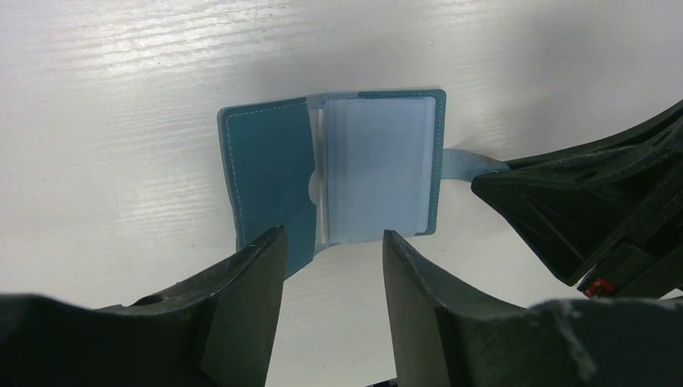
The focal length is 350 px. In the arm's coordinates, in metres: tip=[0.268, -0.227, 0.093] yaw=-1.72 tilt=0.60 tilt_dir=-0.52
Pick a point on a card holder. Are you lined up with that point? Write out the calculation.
Card holder: pixel (333, 155)
Spot straight below the gripper: (312, 187)
Error right in the image ≈ 0.016 m
Error up in the image ≈ 0.018 m
Image right, in the arm's axes = (cos(yaw), sin(yaw)) = (cos(-1.72), sin(-1.72)) = (-0.149, -0.989)
Image up, in the arm's axes = (-sin(yaw), cos(yaw)) = (0.989, -0.149)
Move = error right × image right + error up × image up = 0.016 × (-0.149, -0.989) + 0.018 × (0.989, -0.149) = (0.015, -0.019) m
Goal = tip + move = (0.268, -0.227) + (0.015, -0.019) = (0.283, -0.246) m
Distance to move = √(0.015² + (-0.019)²) = 0.024 m
Lined up (within 0.02 m)? 0.024 ≥ 0.02, so no
